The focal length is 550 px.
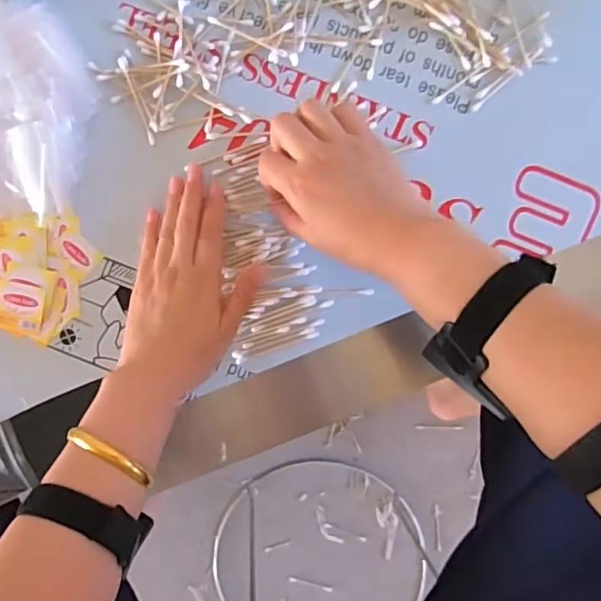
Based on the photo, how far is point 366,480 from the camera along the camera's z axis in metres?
0.945

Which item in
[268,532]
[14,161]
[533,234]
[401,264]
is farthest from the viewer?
[268,532]

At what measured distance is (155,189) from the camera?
45.3 cm

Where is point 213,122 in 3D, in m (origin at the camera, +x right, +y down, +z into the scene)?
(-0.074, -0.149, 0.452)

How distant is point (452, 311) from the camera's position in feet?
1.103

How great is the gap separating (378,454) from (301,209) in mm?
658

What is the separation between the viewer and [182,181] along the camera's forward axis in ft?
1.454

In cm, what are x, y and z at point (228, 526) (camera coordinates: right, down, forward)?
(-12.4, 38.2, 92.7)

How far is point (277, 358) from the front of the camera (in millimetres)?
464

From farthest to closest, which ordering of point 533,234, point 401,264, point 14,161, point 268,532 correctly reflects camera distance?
point 268,532, point 533,234, point 14,161, point 401,264

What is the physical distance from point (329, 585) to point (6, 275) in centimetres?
76.7

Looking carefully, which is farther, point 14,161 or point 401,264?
point 14,161

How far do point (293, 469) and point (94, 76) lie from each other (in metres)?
0.700

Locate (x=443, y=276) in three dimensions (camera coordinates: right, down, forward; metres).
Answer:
(0.082, -0.014, 0.338)

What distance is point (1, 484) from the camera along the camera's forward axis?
0.448 meters

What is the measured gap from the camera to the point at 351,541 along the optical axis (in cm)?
94.0

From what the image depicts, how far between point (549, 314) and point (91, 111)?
1.210 ft

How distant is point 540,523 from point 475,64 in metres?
0.352

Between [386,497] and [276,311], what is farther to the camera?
[386,497]

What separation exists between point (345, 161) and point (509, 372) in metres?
0.171

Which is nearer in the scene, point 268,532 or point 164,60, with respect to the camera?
point 164,60

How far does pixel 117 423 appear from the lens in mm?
357

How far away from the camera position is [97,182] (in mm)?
446
